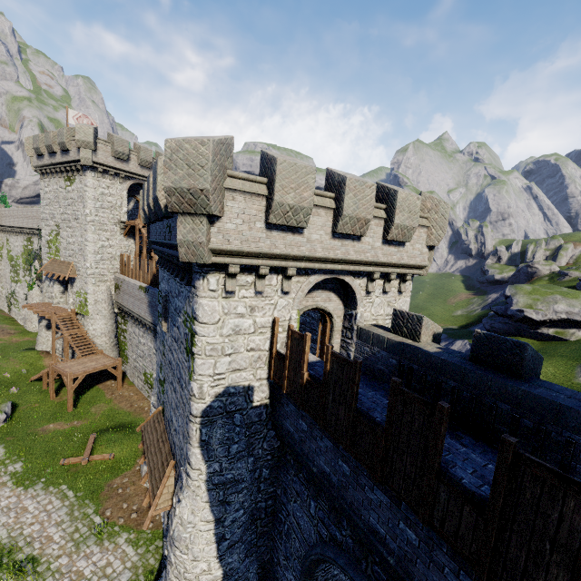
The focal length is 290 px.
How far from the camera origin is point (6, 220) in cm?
4212

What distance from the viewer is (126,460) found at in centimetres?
1889

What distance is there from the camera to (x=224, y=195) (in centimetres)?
804

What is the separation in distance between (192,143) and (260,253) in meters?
3.37

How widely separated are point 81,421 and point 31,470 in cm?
488

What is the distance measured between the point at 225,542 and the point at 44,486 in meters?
13.8

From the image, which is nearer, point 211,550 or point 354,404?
point 354,404

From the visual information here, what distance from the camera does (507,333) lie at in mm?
44812

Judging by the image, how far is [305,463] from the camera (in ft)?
28.9

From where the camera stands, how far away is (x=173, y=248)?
9852 mm

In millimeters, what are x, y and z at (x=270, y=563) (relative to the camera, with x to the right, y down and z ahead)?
(-780, 10902, 11609)

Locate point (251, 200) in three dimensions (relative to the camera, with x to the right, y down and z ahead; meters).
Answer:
(-1.15, -2.63, 8.45)

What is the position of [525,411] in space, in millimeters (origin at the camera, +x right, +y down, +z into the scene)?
(5670, 2928, 7020)

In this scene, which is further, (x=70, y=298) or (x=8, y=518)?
(x=70, y=298)

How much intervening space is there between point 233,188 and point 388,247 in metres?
6.67

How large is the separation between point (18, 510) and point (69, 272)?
19.8 m

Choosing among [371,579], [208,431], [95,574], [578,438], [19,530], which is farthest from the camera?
[19,530]

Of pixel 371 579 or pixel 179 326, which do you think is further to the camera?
pixel 179 326

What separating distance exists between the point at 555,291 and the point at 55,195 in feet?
207

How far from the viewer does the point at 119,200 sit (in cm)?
2897

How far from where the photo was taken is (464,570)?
15.4ft

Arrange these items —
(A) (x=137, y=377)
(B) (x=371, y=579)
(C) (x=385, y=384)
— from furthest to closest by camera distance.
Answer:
(A) (x=137, y=377)
(C) (x=385, y=384)
(B) (x=371, y=579)

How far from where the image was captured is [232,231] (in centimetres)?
832
